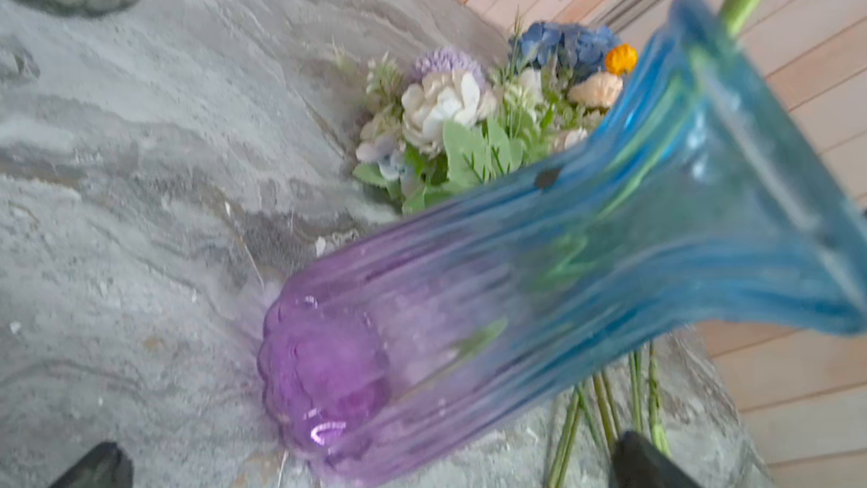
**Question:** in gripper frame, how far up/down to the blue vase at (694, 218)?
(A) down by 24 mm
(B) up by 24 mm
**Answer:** (B)

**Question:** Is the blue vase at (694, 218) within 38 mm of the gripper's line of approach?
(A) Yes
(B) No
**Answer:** (B)

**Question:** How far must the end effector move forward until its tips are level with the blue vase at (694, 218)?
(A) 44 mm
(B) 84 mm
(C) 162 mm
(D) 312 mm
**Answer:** (A)

